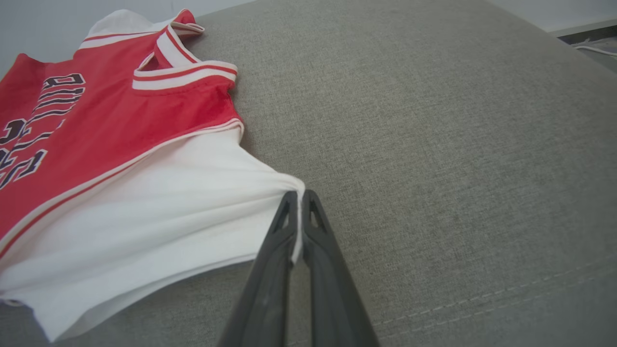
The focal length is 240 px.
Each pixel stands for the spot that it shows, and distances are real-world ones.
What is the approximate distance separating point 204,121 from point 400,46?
172 millimetres

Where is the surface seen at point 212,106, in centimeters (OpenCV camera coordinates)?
(-7.2, -5.0, 17.9)

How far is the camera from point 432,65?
18.3cm

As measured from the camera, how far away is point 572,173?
0.130 metres

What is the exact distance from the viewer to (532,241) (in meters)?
0.116

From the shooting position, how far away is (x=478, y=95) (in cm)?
16.5

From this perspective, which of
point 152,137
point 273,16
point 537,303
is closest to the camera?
point 537,303

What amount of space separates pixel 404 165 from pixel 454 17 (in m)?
0.182

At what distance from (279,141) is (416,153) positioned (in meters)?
0.089

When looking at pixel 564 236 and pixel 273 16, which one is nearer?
pixel 564 236

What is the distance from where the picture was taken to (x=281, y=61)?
0.682 ft

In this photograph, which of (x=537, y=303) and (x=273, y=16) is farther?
(x=273, y=16)

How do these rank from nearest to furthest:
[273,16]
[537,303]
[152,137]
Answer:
[537,303], [152,137], [273,16]

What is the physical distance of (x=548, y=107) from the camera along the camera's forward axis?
15.3 cm

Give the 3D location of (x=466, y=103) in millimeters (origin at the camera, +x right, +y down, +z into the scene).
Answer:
(111, -48, 162)

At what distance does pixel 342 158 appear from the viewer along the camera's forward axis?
150mm

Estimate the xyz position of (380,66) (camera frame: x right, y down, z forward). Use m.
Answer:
(0.058, -0.084, 0.188)

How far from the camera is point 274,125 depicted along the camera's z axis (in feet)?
0.559

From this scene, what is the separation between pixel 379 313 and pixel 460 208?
0.071 metres

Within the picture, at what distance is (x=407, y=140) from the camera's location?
15.1 centimetres

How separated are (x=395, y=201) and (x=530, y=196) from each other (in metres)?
0.075

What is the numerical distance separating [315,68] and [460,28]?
14.1 centimetres

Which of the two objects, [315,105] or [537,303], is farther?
[315,105]
